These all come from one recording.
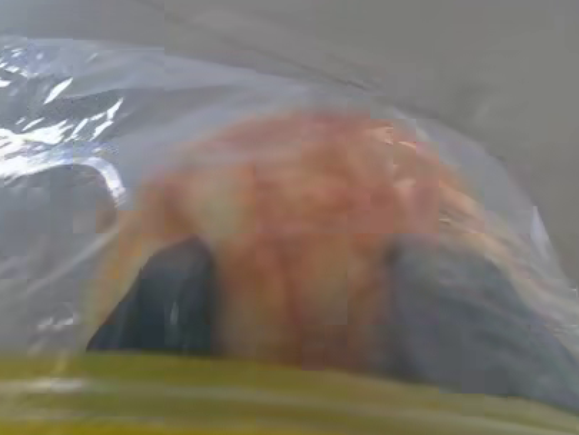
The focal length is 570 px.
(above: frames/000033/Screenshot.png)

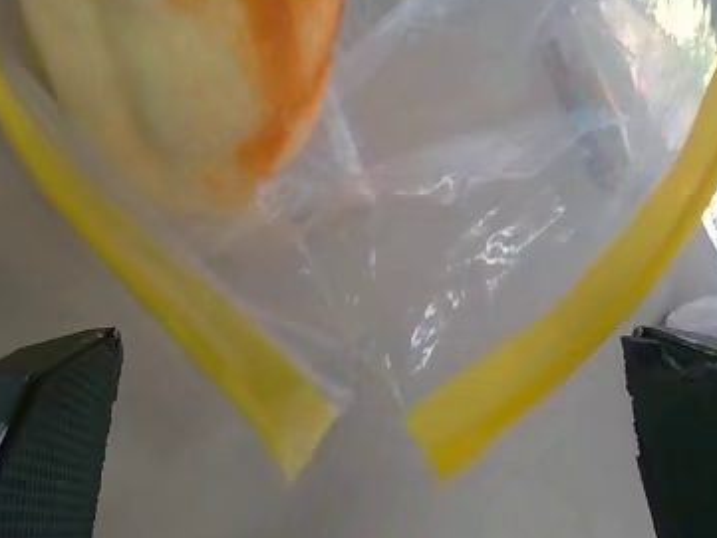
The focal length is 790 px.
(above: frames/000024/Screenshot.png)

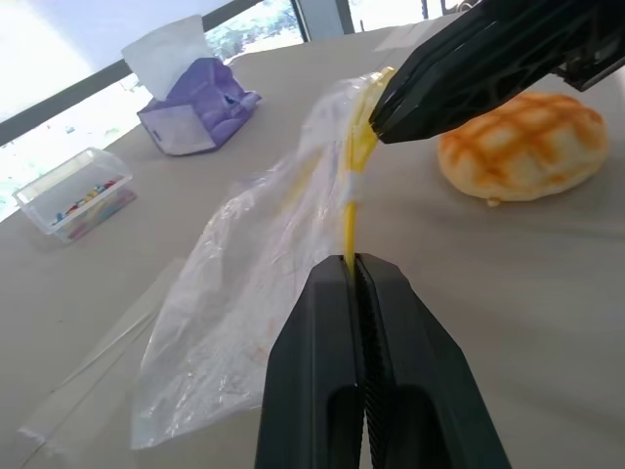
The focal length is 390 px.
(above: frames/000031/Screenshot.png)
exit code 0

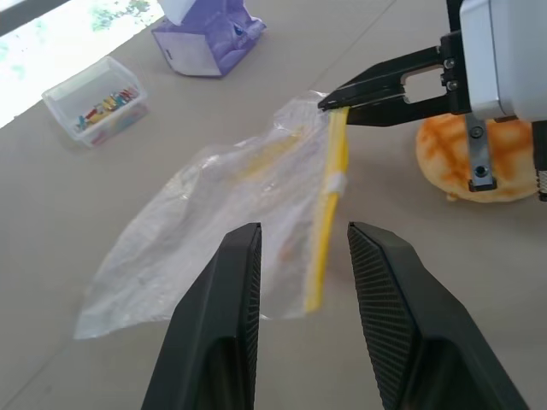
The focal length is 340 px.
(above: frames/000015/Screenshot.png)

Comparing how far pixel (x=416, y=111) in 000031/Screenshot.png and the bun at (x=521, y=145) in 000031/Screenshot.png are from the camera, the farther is the bun at (x=521, y=145) in 000031/Screenshot.png.
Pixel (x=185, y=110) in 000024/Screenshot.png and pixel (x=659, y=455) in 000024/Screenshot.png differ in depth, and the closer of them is pixel (x=659, y=455) in 000024/Screenshot.png.
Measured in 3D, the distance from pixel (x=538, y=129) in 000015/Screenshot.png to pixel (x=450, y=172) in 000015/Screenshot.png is 0.104 metres.
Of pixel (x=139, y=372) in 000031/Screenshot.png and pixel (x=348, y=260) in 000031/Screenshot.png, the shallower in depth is pixel (x=348, y=260) in 000031/Screenshot.png.
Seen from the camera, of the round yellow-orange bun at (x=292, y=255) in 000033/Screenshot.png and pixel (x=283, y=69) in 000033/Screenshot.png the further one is pixel (x=283, y=69) in 000033/Screenshot.png.
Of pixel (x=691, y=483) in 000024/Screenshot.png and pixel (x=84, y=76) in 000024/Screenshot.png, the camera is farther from pixel (x=84, y=76) in 000024/Screenshot.png.
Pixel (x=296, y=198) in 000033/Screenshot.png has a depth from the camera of 0.105 metres.
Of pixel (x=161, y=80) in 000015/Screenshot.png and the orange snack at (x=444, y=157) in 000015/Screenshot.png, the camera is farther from pixel (x=161, y=80) in 000015/Screenshot.png.
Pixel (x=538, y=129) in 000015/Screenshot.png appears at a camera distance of 0.137 metres.
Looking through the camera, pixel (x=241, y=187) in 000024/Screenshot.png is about 0.134 metres away.
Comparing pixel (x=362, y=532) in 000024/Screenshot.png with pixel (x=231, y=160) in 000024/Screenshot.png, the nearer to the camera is pixel (x=231, y=160) in 000024/Screenshot.png.
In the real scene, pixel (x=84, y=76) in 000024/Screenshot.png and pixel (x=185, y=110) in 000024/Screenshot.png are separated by 0.016 metres, point to point.
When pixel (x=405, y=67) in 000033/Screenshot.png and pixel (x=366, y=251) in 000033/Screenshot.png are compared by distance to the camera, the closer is pixel (x=366, y=251) in 000033/Screenshot.png.
